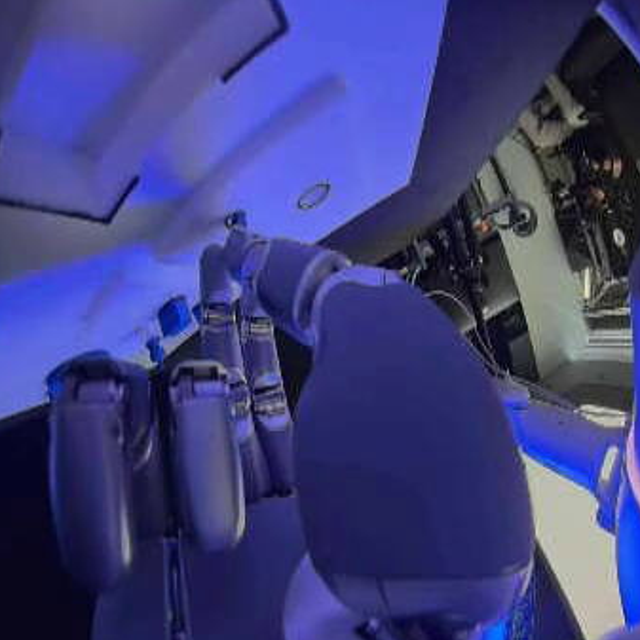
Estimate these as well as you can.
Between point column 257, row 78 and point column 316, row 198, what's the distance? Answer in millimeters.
95

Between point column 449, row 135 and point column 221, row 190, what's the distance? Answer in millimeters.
186

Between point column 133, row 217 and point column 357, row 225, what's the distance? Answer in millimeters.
233

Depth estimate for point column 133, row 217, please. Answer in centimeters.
8.7

